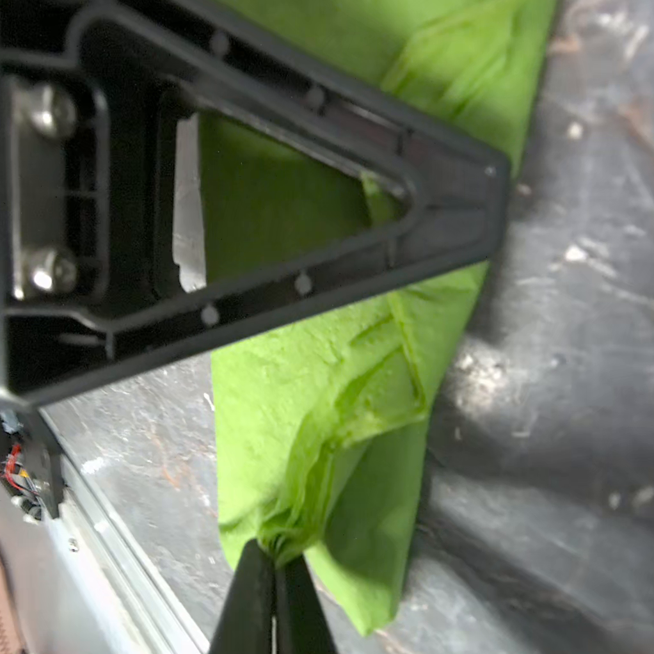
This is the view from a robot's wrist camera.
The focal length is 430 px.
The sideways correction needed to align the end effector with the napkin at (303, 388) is 0.9 cm right.
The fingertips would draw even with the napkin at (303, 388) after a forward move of 2.9 cm.
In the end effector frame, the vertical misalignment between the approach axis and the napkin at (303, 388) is 2.5 cm up.
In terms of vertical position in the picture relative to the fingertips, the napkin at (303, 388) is further up.
